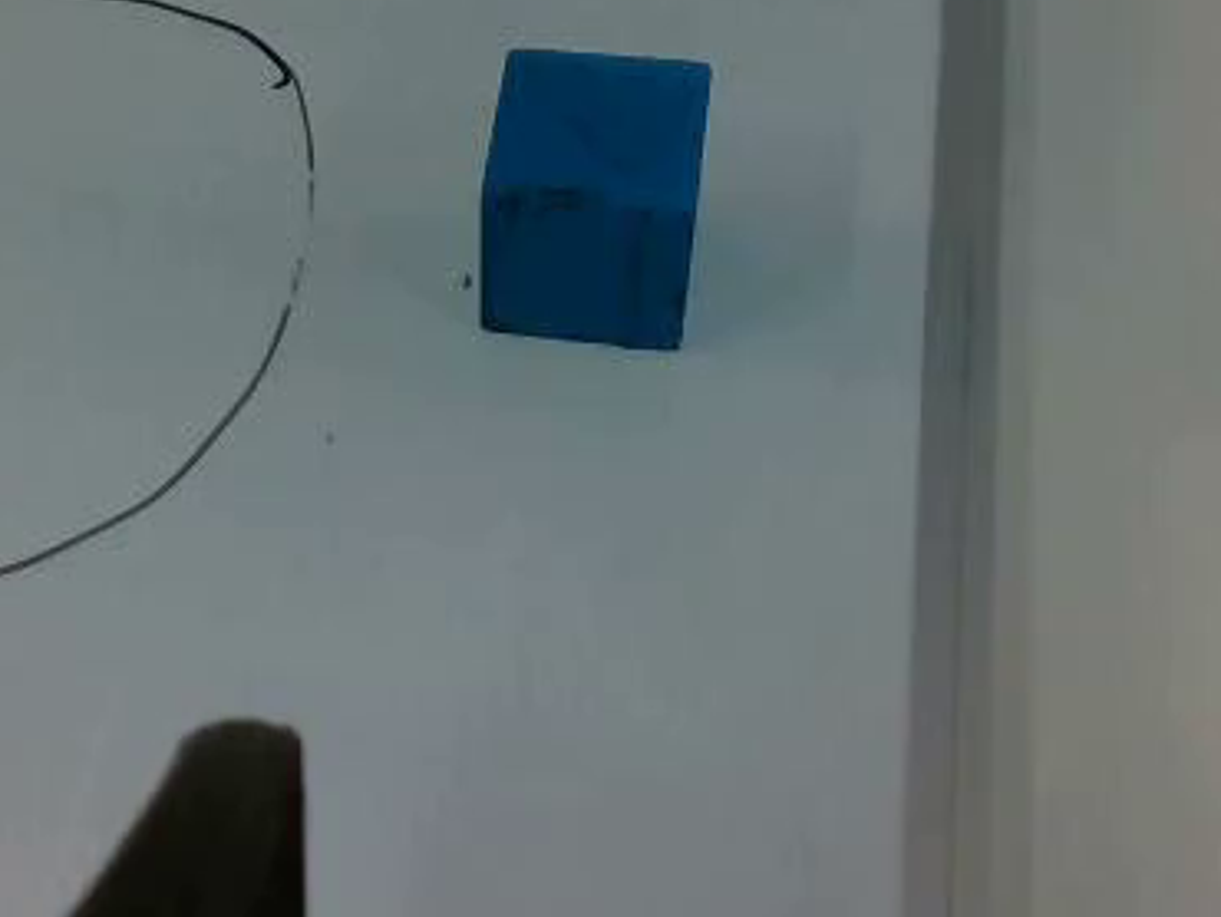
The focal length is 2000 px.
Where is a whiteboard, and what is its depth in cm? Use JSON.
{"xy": [595, 618], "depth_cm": 43.0}
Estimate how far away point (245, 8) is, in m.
0.572
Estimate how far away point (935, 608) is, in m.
0.428
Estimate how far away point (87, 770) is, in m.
0.415
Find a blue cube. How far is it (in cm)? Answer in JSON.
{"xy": [595, 150], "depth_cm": 45.0}
